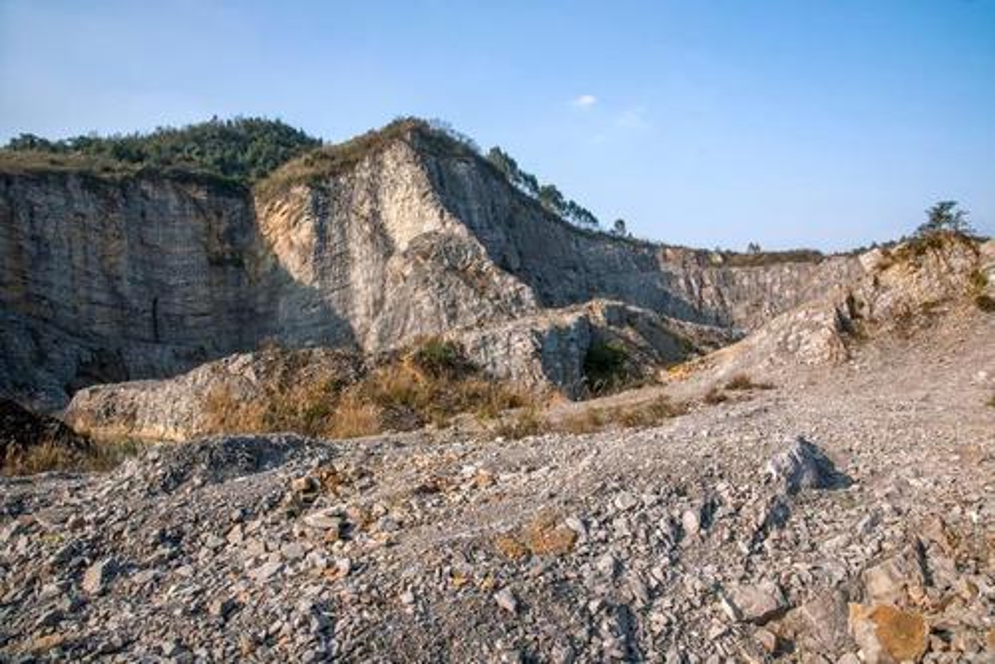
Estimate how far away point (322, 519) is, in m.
5.766
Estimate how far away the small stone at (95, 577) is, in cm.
510.2
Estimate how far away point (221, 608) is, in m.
4.680
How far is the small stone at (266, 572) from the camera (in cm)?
509.8
